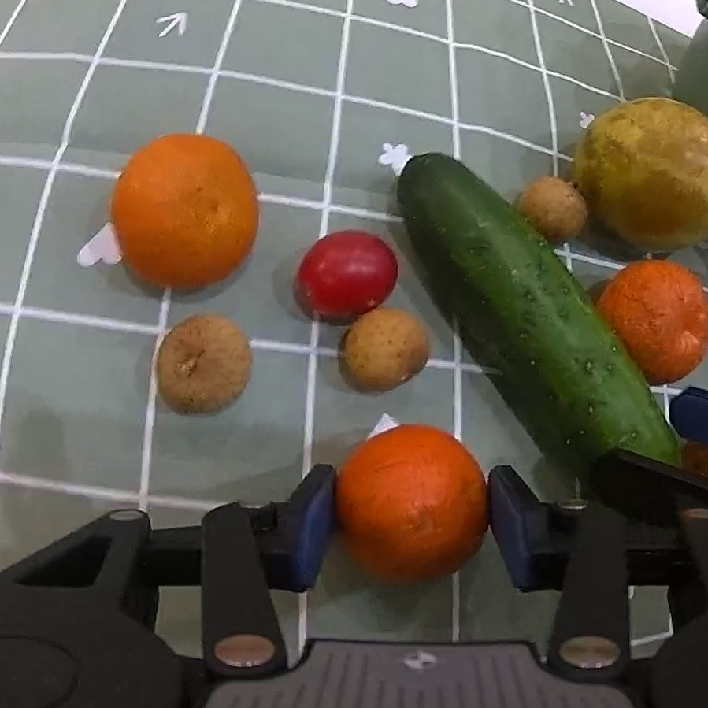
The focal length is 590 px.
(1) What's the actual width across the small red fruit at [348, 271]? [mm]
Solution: 30 mm
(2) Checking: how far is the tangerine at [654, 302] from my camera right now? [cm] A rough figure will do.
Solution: 19 cm
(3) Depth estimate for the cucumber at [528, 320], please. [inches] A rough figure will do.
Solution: 7 in
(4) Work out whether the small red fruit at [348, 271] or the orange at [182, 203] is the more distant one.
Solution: the small red fruit
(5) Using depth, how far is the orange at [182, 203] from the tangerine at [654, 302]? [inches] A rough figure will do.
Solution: 6 in
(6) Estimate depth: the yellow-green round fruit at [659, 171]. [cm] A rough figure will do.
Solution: 19 cm
